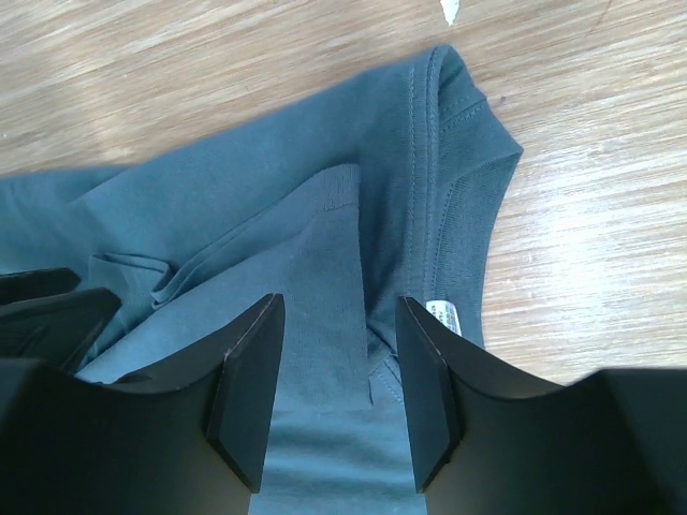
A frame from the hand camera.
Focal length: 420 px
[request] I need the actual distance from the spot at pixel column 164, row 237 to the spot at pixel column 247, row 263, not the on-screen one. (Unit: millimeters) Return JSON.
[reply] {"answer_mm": 59}
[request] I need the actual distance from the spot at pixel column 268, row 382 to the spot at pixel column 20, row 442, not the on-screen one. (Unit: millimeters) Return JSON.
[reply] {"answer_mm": 90}
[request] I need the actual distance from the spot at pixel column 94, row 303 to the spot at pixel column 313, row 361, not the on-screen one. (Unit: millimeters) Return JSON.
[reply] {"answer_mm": 110}
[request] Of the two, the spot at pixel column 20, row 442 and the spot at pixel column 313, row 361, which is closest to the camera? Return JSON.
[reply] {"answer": "spot at pixel column 20, row 442"}
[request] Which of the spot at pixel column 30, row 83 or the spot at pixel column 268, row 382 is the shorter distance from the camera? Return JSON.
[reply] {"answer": "spot at pixel column 268, row 382"}
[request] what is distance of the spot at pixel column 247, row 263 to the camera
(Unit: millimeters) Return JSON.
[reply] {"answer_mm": 182}
